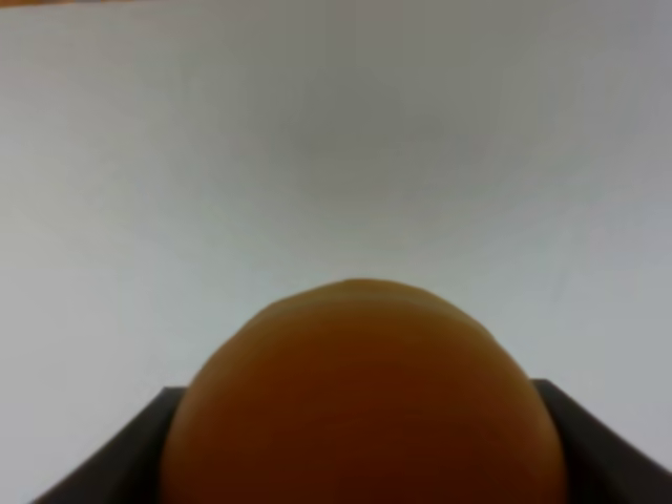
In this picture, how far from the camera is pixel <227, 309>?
20.4 cm.
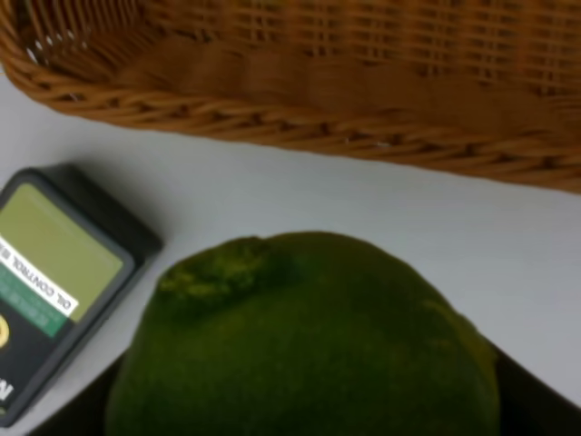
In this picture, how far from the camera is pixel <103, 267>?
23.8 cm.
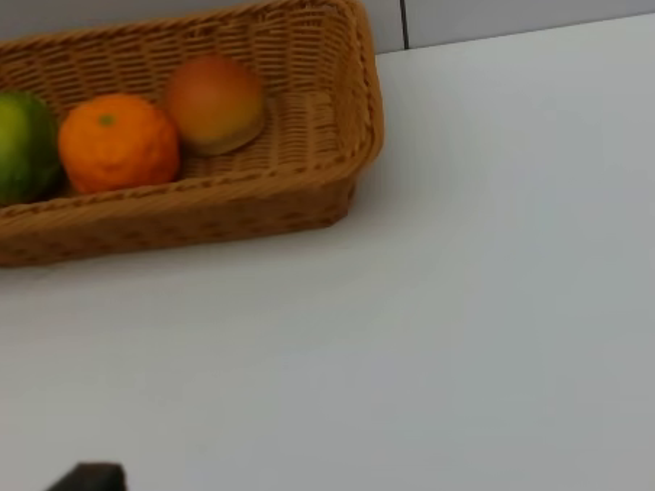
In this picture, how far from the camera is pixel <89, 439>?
45.8 cm.
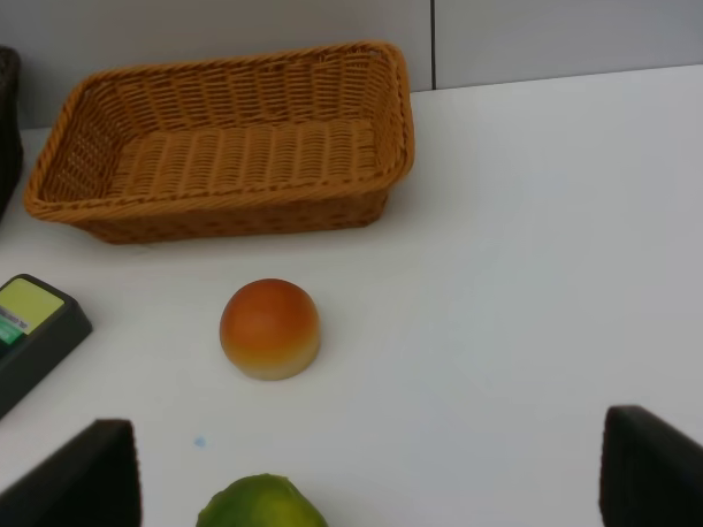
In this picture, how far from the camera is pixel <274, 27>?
62.7 cm.
